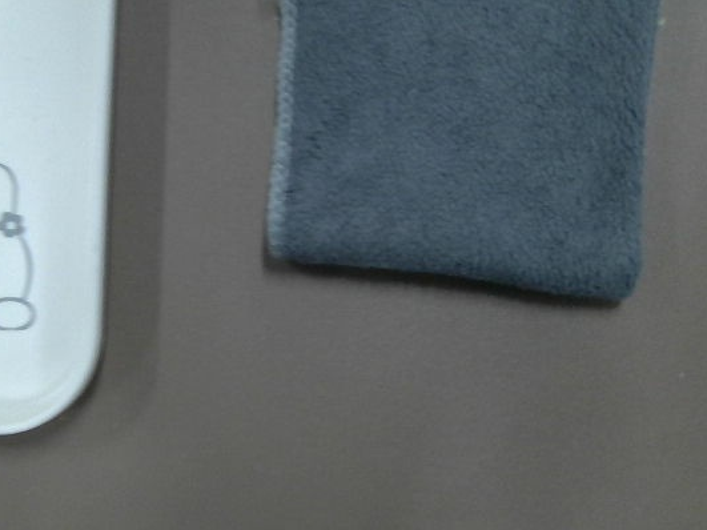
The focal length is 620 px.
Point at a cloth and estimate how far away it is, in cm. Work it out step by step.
Pixel: (466, 125)
Opposite edges: (277, 114), (643, 140)
Size in pixels = √((643 - 277)² + (140 - 114)²) = 367 px
True size ≈ 12.4 cm
Distance = focal length × true size / size in pixels = 620 × 12.4 / 367 = 20.9 cm
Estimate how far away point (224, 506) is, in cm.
21.4
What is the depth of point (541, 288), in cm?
20.4
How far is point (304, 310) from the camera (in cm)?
21.9
